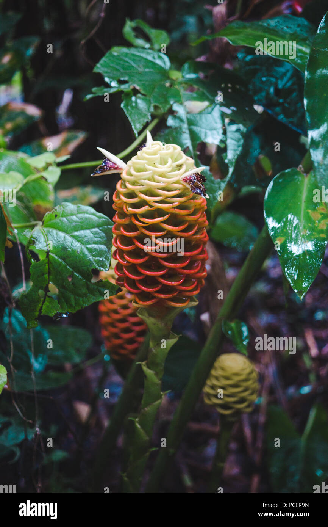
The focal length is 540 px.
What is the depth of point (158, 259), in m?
0.486
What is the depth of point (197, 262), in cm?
50.5
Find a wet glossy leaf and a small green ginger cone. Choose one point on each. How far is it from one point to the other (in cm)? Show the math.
Wet glossy leaf: pixel (67, 262), depth: about 52.9 cm
Small green ginger cone: pixel (231, 385), depth: about 64.9 cm
Offset across the image: about 23.2 cm
Depth offset = 64.9 - 52.9 = 12.0 cm
Straight-line distance = sqrt(offset across the image^2 + depth offset^2) = sqrt(23.2^2 + 12.0^2) = 26.1 cm
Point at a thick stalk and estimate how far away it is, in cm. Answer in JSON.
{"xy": [209, 356], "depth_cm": 61.3}
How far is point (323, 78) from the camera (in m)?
0.483
